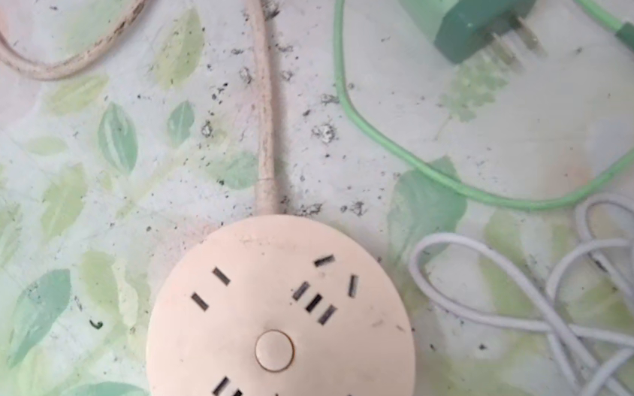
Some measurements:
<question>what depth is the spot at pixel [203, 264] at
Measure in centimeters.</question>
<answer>About 19.6cm</answer>
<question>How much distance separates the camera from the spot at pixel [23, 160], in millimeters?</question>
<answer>About 234mm</answer>
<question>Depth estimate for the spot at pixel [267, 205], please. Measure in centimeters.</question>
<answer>About 23.0cm</answer>
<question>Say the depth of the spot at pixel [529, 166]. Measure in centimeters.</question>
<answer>About 24.8cm</answer>
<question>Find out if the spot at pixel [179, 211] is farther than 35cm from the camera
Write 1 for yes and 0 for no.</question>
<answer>0</answer>
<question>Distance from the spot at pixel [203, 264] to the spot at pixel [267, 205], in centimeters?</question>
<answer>About 4.5cm</answer>
